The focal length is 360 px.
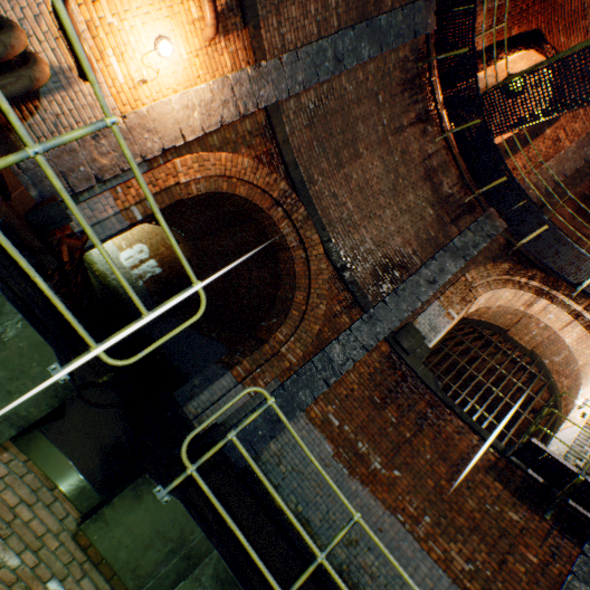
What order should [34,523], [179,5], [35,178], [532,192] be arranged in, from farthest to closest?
1. [532,192]
2. [179,5]
3. [35,178]
4. [34,523]

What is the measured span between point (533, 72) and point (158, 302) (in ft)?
63.1

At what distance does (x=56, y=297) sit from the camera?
2.61m

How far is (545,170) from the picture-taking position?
1058cm

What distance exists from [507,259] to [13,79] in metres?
10.8

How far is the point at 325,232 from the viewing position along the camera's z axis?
798 cm

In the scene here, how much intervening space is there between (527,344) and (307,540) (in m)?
10.8

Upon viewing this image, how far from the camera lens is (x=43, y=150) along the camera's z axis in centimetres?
219

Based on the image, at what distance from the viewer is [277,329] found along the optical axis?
7580 millimetres

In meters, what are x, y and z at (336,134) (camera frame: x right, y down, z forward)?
(0.93, -3.58, 7.97)

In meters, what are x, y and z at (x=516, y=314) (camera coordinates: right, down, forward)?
(6.88, 0.60, 11.17)

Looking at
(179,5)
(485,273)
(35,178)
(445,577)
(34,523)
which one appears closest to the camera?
(34,523)

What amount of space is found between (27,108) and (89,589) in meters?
5.57

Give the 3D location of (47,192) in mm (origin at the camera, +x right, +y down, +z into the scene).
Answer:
(-3509, -1450, 5023)

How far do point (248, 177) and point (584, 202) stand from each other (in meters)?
10.2

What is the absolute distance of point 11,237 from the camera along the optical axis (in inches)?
155

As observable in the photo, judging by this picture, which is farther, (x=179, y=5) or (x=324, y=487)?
(x=324, y=487)

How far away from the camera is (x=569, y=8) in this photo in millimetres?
9780

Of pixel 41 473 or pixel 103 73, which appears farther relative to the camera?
pixel 103 73

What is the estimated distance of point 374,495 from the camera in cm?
685

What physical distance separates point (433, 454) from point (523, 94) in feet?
26.4

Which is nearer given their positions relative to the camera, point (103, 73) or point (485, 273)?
point (103, 73)

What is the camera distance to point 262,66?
247 inches
